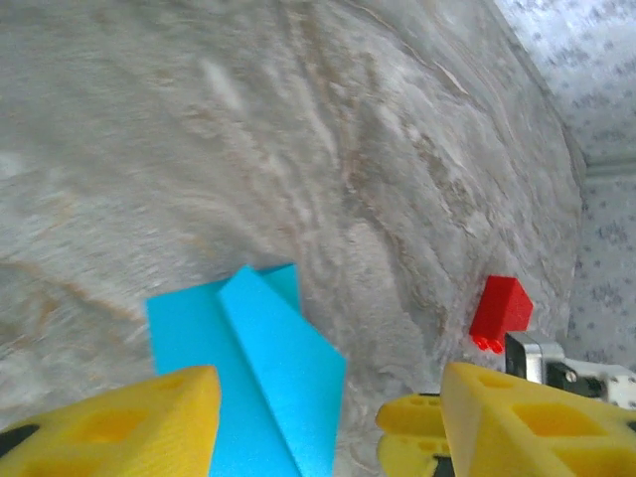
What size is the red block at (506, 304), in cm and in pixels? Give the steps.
Real span ~ 8.2 cm
Edge pixels: (491, 349), (515, 278)
Span in pixels = sqrt((515 - 491)**2 + (349 - 278)**2) = 75 px
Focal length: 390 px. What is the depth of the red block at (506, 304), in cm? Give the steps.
Distance from the camera = focal length * real span / span in pixels = 390 * 8.2 / 75 = 42.6 cm
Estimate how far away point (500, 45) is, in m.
0.461
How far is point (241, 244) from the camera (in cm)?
23.8
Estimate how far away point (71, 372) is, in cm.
17.9
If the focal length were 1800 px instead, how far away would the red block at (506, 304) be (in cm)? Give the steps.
Distance from the camera = focal length * real span / span in pixels = 1800 * 8.2 / 75 = 196.8 cm
